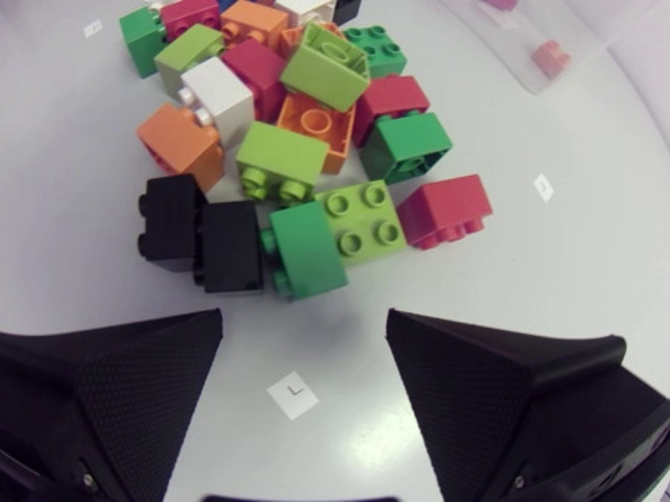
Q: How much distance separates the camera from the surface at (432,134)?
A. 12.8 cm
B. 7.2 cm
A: A
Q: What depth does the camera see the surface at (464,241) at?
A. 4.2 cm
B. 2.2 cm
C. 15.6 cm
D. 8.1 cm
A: C
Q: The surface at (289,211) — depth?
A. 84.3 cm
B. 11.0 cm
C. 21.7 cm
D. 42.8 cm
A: B
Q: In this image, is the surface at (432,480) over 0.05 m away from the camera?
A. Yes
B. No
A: A
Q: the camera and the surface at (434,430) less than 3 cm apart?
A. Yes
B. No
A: B
